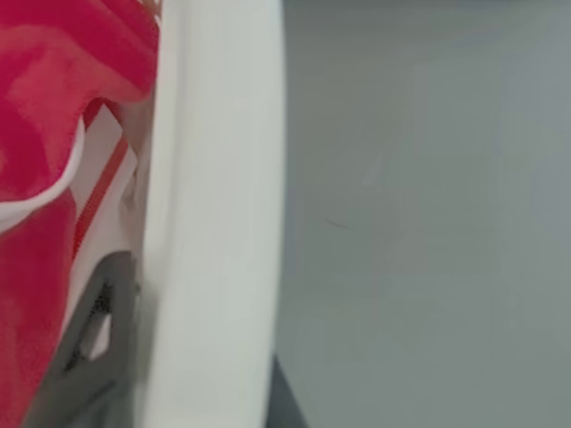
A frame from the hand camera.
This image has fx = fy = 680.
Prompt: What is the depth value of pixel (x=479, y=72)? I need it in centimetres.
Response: Looks like 27.9 centimetres.

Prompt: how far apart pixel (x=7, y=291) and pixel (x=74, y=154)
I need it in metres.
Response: About 0.035 metres apart.

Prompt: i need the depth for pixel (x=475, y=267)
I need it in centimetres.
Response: The camera is 27.8 centimetres from pixel (x=475, y=267).

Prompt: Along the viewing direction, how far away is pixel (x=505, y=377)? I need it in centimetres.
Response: It's 27.9 centimetres away.

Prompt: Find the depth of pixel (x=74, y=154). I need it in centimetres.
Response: Roughly 14.6 centimetres.

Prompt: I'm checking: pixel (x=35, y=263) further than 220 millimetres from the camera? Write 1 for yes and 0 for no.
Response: 0

